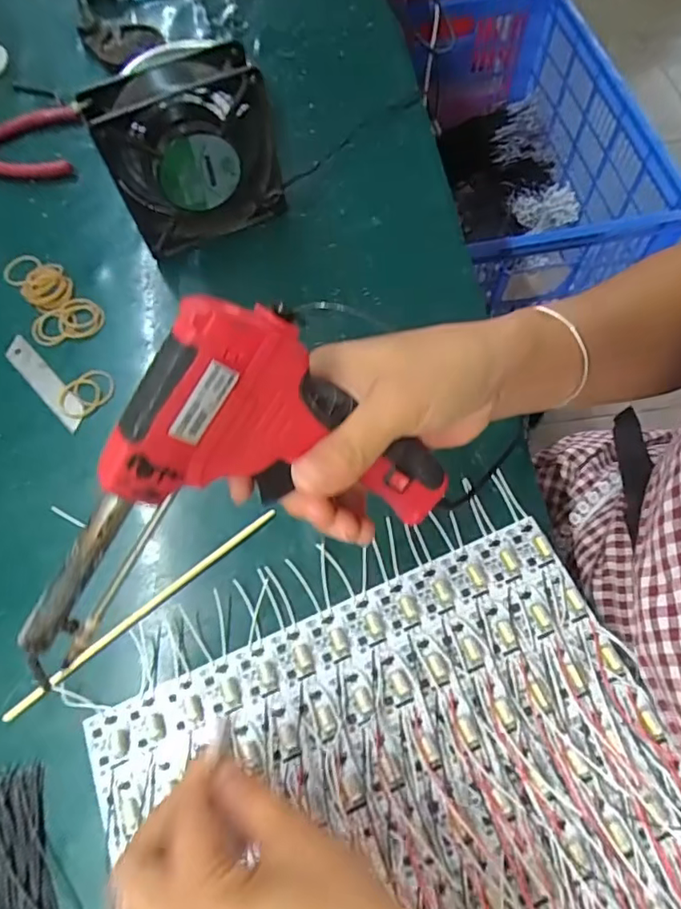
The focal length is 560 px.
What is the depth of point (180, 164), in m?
0.394
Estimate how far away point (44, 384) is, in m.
0.414
